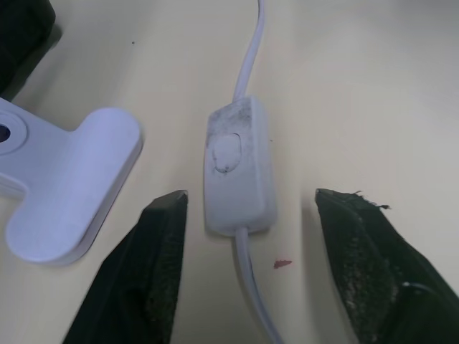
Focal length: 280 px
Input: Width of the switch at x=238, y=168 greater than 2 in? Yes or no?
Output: No.
